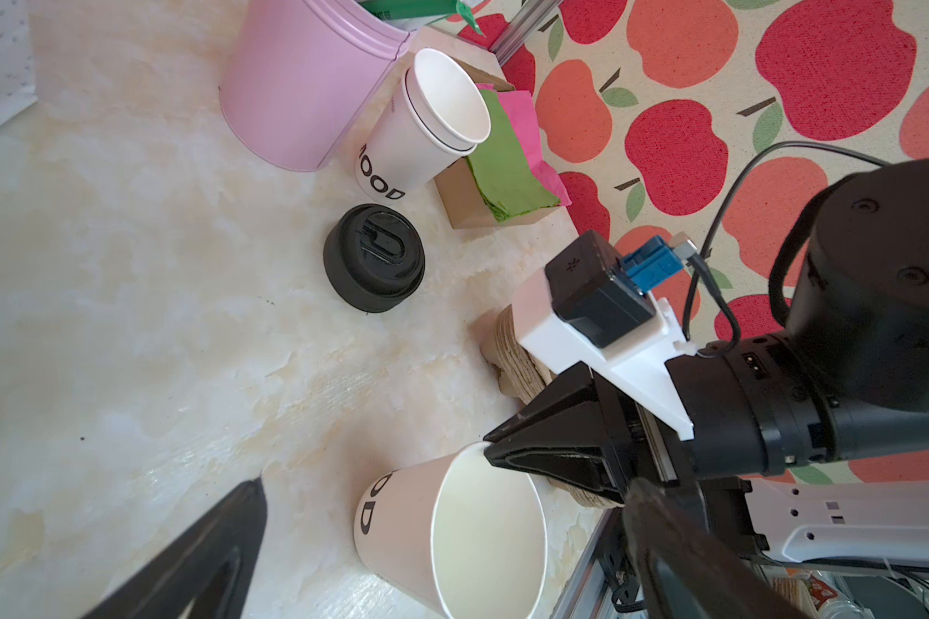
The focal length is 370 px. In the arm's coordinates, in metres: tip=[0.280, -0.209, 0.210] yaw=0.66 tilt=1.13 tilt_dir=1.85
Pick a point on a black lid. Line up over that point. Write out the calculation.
Black lid: pixel (372, 253)
Where the gripper would land: (238, 514)
Offset right in the image ≈ 0.051 m
Offset up in the image ≈ 0.181 m
Image right, in the arm's axes = (cos(yaw), sin(yaw)) = (cos(0.66), sin(0.66)) = (0.790, 0.613)
Image up, in the arm's axes = (-sin(yaw), cos(yaw)) = (-0.613, 0.790)
Move = offset right × image right + offset up × image up = 0.051 × (0.790, 0.613) + 0.181 × (-0.613, 0.790) = (-0.071, 0.174) m
Target = tip + move = (0.280, -0.209) + (-0.071, 0.174) = (0.209, -0.035) m
Distance to move = √((-0.071)² + 0.174²) = 0.188 m
Lined up before moving (within 0.02 m)? 0.188 ≥ 0.02, so no
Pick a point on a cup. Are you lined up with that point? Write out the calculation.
Cup: pixel (476, 517)
Where the gripper would land: (238, 514)
Offset right in the image ≈ 0.131 m
Offset up in the image ≈ -0.002 m
Image right, in the arm's axes = (cos(yaw), sin(yaw)) = (cos(0.66), sin(0.66)) = (0.790, 0.613)
Image up, in the arm's axes = (-sin(yaw), cos(yaw)) = (-0.613, 0.790)
Move = offset right × image right + offset up × image up = 0.131 × (0.790, 0.613) + (-0.002) × (-0.613, 0.790) = (0.105, 0.079) m
Target = tip + move = (0.280, -0.209) + (0.105, 0.079) = (0.385, -0.130) m
Distance to move = √(0.105² + 0.079²) = 0.131 m
Lined up (within 0.02 m)? 0.131 ≥ 0.02, so no
